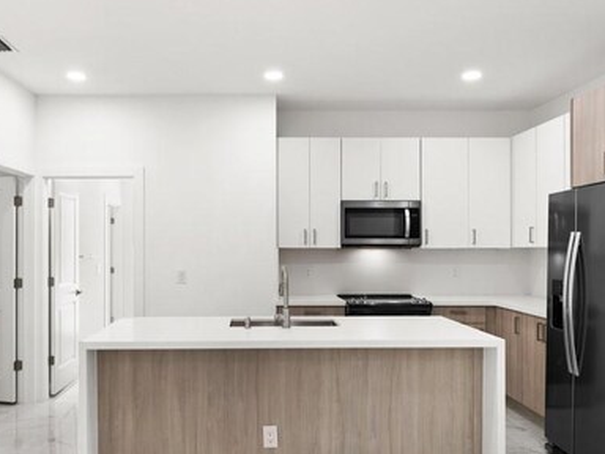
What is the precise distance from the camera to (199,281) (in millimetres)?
4958

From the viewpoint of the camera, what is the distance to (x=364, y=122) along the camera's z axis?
18.9 ft

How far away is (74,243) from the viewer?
18.4ft

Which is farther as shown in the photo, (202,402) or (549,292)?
(549,292)

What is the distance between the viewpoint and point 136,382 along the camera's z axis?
3.06 m

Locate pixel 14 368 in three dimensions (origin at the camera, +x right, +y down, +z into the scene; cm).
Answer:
(-240, 118, 480)

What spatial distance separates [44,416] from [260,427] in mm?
2272

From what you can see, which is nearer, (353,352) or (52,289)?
(353,352)

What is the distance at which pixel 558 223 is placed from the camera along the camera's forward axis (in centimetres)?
374

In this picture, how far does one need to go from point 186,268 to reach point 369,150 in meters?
1.90

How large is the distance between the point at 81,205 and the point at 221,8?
3306 mm

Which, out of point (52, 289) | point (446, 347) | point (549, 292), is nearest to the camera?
point (446, 347)

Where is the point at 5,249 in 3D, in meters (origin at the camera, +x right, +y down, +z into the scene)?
(-2.44, 0.19, 4.76)

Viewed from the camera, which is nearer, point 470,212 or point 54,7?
point 54,7

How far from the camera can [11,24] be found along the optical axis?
3401 mm

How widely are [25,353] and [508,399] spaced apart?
410cm

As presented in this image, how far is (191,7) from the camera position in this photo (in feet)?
10.6

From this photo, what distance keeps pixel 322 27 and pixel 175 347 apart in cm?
203

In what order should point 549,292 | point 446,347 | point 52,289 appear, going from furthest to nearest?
point 52,289
point 549,292
point 446,347

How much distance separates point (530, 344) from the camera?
4.52m

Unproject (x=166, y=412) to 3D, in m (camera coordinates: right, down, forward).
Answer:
(-0.71, 0.97, 3.06)

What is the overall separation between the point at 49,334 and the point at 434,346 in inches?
138

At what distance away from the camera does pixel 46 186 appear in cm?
497
